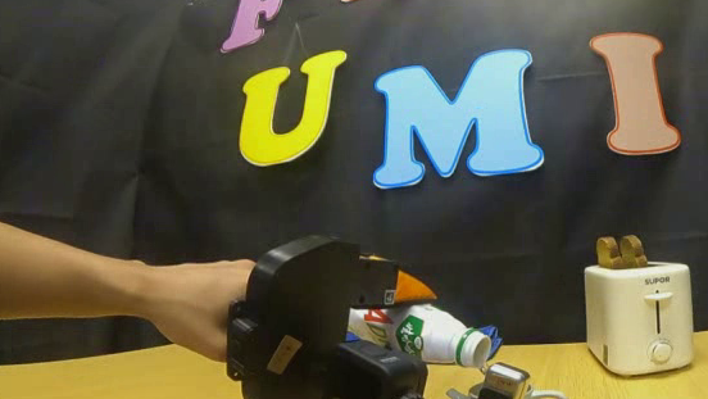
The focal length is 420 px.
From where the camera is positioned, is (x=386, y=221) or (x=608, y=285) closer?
(x=608, y=285)

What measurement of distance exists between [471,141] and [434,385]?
1.734ft

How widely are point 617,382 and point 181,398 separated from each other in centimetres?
62.5

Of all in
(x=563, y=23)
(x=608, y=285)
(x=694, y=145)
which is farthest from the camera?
(x=563, y=23)

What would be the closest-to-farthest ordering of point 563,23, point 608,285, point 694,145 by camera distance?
point 608,285 → point 694,145 → point 563,23

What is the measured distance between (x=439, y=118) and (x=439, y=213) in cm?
22.8

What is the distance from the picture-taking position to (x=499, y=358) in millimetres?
623

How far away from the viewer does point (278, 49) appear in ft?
3.683

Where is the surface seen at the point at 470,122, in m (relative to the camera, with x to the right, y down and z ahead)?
(0.229, -0.181, 0.797)

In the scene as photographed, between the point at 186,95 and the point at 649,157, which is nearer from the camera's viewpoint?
the point at 649,157

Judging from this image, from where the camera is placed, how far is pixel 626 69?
667 millimetres

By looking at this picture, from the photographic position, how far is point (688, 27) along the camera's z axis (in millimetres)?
602

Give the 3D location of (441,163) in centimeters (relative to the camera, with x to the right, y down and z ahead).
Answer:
(17.5, -8.3, 80.7)

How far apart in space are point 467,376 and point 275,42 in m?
1.106

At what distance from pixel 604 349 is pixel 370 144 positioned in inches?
25.84

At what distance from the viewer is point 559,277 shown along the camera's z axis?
67.9 centimetres

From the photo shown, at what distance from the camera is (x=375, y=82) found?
0.930 metres

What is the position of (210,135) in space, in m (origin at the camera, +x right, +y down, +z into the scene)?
(-0.424, -0.206, 1.107)

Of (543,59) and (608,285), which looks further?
(543,59)

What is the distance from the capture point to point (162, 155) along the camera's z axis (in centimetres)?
118.7

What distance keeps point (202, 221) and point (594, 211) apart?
0.958 metres

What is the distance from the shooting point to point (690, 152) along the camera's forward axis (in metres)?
0.583

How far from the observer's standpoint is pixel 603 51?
0.696 metres
